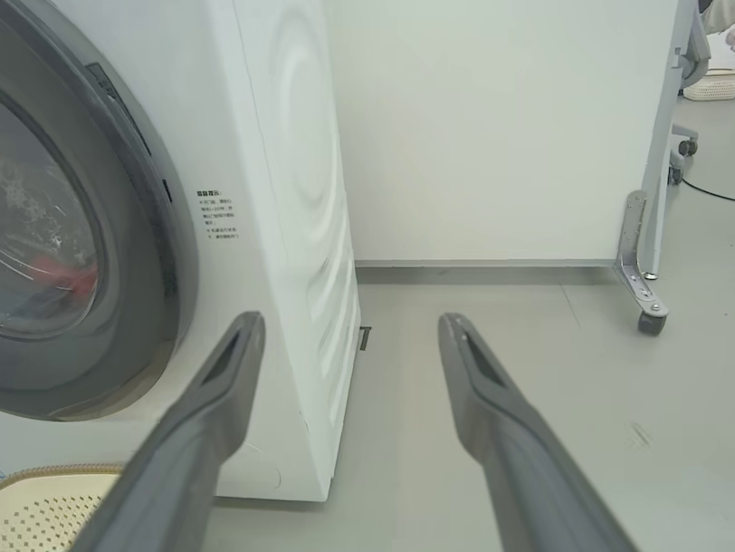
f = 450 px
### Which is nearer in depth, point (389, 8) or point (377, 155)?
point (389, 8)

### I'm trying to tell which is farther from the camera, the small black wheel at pixel (650, 324) or point (291, 334).
the small black wheel at pixel (650, 324)

### Of point (431, 276) and the metal stand at pixel (634, 258), which one is farther from the camera?
point (431, 276)

### So how far away from us is point (364, 241) in this picture in centimetres? No need to be exact.
approximately 104 centimeters

### What distance is point (628, 460) from the camera at in centimetres? No need to be exact.
approximately 64 centimeters

### From where this photo was taken, how far away is point (243, 154) in centimetres? No need to be exact.
approximately 35 centimeters

### If I drew a straight line from the metal stand at pixel (634, 258) to point (364, 241), how long would it be in centimetres? No need to be exact.
approximately 57 centimeters

